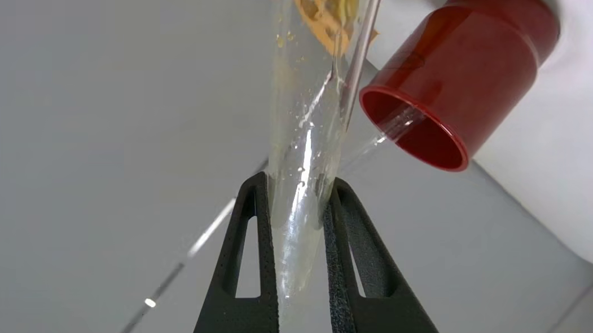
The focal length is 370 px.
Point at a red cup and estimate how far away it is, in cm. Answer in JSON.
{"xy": [460, 70], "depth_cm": 19.6}
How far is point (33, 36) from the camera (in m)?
0.380
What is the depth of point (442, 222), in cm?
43.8
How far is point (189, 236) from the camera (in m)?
0.424
